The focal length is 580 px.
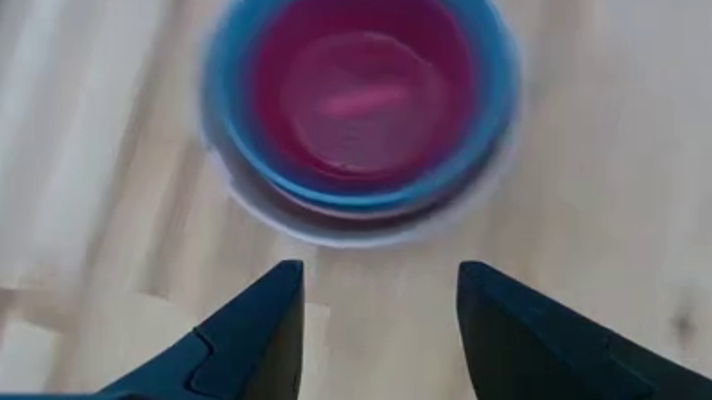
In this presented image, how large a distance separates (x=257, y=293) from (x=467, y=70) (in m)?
0.266

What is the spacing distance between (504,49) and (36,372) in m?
0.370

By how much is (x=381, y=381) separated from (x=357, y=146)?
0.154 meters

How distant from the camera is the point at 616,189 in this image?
1.301 feet

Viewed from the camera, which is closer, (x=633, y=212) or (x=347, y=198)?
(x=347, y=198)

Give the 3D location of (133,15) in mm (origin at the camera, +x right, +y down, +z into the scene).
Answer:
(-172, -142, 434)

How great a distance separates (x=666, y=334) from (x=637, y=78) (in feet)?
0.563

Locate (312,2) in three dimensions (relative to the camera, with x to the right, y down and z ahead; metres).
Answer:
(-0.026, -0.118, 0.345)

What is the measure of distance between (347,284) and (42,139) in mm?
253

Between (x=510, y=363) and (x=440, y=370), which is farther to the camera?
(x=440, y=370)

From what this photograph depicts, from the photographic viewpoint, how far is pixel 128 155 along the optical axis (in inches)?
16.35

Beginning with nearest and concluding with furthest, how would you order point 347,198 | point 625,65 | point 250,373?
1. point 250,373
2. point 347,198
3. point 625,65

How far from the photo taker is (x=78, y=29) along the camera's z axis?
0.434 metres

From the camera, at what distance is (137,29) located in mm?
432

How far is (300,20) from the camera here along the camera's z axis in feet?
1.137

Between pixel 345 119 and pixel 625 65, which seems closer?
pixel 345 119

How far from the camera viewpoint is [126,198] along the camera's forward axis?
1.346ft

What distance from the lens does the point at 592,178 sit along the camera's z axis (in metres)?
0.398

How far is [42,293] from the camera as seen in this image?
40.1 cm

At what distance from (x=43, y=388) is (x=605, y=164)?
1.357 feet

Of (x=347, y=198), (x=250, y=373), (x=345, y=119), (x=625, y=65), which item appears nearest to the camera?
(x=250, y=373)

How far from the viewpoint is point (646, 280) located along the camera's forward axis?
0.386 metres

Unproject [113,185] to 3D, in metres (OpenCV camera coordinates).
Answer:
(-0.177, -0.010, 0.412)
